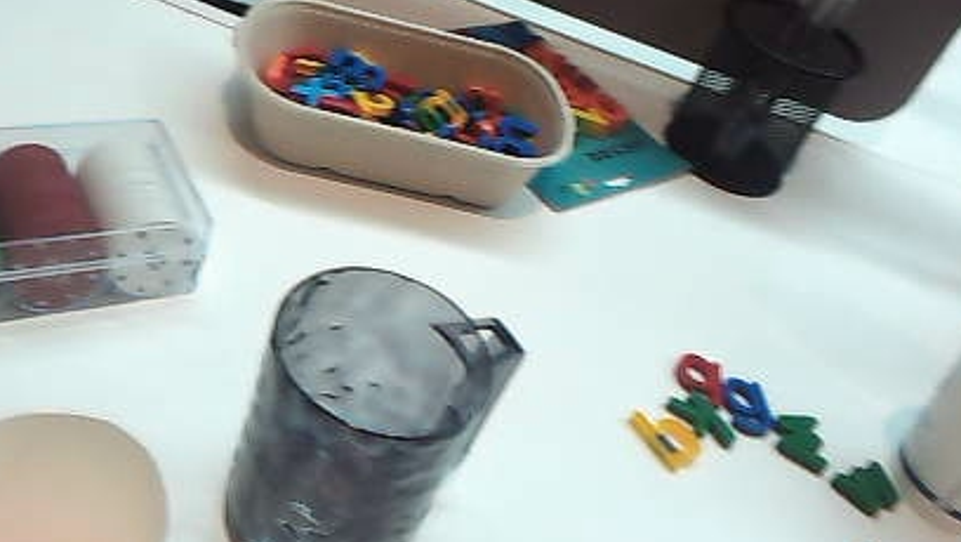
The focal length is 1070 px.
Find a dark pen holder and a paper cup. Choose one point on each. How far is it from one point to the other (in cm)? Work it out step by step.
Dark pen holder: pixel (776, 69), depth ≈ 64.2 cm
Paper cup: pixel (48, 500), depth ≈ 33.2 cm
Gap across the image ≈ 37.5 cm
Depth gap = 64.2 − 33.2 = 31.0 cm
Straight-line distance = √(gap across the image² + depth gap²) = √(37.5² + 31.0²) = 48.7 cm
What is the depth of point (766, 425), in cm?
52.1
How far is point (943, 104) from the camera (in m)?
0.889
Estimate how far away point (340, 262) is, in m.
0.528
